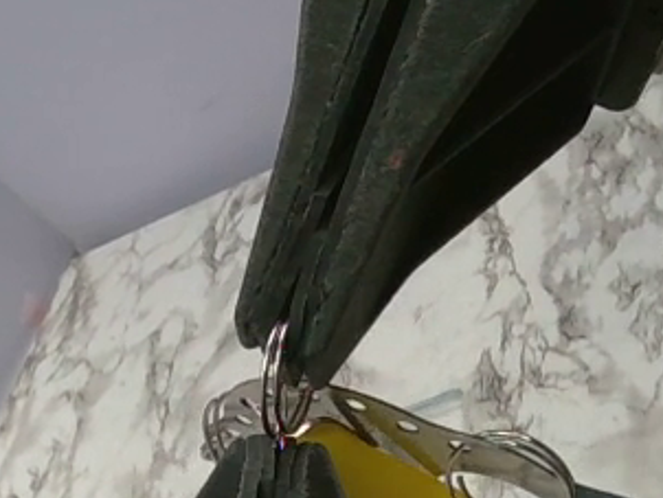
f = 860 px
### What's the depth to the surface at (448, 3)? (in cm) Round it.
12cm

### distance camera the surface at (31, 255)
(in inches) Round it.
36in

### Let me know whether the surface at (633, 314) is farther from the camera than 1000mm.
no

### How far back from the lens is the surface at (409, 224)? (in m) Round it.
0.15m

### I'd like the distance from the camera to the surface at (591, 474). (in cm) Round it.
41cm

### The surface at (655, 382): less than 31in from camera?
yes

